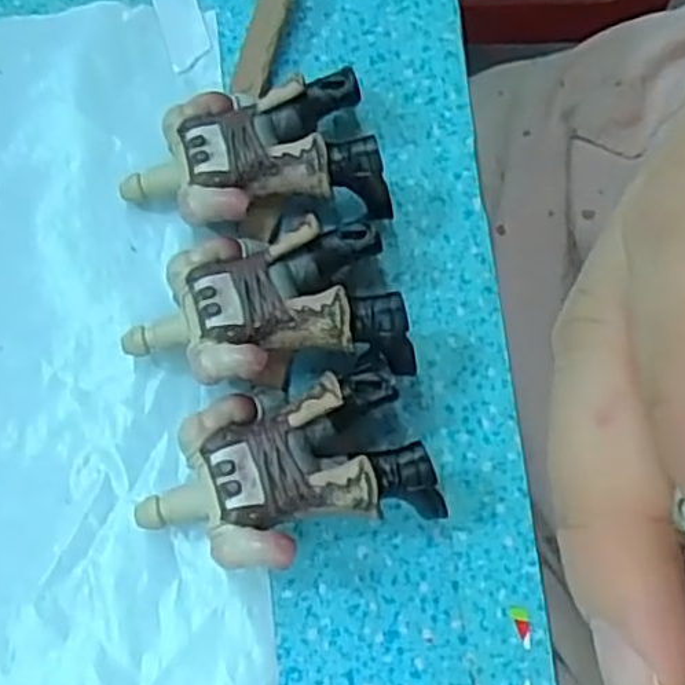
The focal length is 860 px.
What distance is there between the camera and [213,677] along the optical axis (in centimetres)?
17.9

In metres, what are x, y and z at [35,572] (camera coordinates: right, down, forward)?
(-0.065, 0.049, 0.180)

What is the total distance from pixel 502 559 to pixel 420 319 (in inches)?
2.22

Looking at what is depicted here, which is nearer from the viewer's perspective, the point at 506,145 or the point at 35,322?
the point at 35,322

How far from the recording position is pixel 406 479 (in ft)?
0.581

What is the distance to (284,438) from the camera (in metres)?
0.175

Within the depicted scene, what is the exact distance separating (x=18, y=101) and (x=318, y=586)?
0.448ft

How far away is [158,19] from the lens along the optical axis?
217mm

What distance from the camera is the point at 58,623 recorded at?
0.582 feet

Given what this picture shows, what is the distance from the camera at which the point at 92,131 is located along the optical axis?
0.206 m

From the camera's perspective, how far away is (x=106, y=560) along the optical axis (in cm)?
18.3

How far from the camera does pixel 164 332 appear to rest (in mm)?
185

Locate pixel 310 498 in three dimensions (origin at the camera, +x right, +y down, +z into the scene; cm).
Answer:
(-0.7, 3.1, 17.2)

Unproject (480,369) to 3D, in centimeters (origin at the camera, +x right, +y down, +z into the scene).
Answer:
(3.2, 0.6, 20.2)

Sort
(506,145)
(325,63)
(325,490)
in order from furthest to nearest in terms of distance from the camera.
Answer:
(506,145), (325,63), (325,490)

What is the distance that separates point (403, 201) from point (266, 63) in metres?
0.048

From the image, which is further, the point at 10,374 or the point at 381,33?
the point at 381,33

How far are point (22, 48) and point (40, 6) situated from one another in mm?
14

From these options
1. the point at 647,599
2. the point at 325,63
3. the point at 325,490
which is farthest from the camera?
the point at 325,63

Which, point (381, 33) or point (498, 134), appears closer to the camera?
point (381, 33)

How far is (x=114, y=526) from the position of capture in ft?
0.605

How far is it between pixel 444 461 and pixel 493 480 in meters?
0.011

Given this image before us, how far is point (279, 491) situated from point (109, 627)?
0.156 ft
